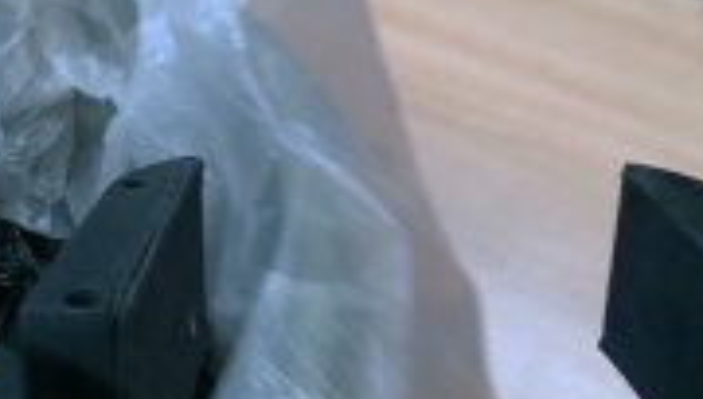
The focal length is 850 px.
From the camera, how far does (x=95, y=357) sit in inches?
2.60

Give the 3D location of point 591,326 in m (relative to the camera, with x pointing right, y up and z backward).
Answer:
(0.092, -0.048, -0.329)

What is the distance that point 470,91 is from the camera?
0.41 metres

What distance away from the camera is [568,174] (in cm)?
36.9

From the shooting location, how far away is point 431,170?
385mm

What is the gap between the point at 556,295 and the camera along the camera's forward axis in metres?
0.34

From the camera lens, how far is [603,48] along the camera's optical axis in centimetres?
40.6

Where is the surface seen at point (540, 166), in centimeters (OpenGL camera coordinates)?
(8.3, 1.5, -37.5)

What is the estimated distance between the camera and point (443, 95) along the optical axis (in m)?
0.41

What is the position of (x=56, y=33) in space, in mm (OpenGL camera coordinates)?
(-60, 34, -171)

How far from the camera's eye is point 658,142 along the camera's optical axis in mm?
370

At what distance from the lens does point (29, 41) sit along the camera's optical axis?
17.1cm
